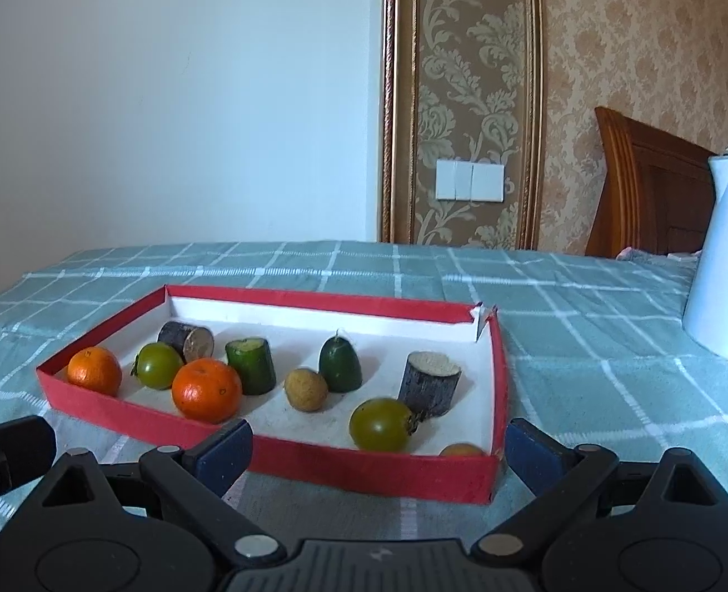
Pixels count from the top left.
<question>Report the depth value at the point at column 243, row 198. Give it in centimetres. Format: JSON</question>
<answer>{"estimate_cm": 88.8}</answer>
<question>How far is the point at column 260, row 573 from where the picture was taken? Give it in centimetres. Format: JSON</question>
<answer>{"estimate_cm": 4.7}</answer>
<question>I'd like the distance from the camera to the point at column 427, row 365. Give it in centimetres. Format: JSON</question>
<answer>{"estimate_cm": 25.1}</answer>
